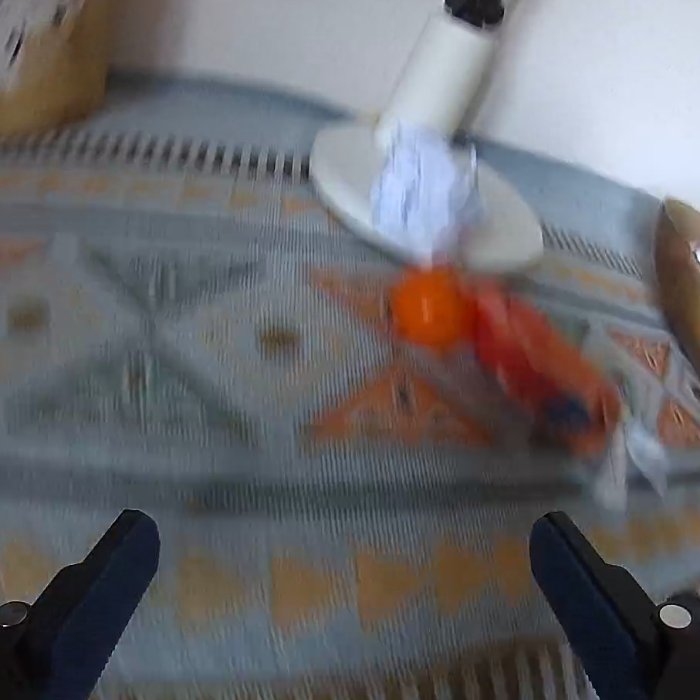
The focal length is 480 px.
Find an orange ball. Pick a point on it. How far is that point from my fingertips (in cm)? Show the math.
Where the fingertips would meet: at (340, 505), depth ≈ 13.1 cm
Orange ball: at (427, 319), depth ≈ 19.7 cm
Ahead = object depth - fingertip depth = 19.7 - 13.1 = 6.6 cm
Right of the fingertips ≈ 3.7 cm
Down from the fingertips ≈ -6.1 cm
Straight-line distance = √(ahead² + right² + down²) = √(6.6² + 3.7² + (-6.1)²) = 9.7 cm
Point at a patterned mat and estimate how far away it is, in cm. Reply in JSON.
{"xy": [53, 407], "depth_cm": 13.9}
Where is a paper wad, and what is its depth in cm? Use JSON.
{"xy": [424, 195], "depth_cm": 20.3}
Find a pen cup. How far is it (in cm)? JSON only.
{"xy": [38, 41], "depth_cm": 16.5}
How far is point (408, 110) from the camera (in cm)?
26.8
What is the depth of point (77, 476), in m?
0.13
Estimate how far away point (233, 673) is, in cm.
11.1
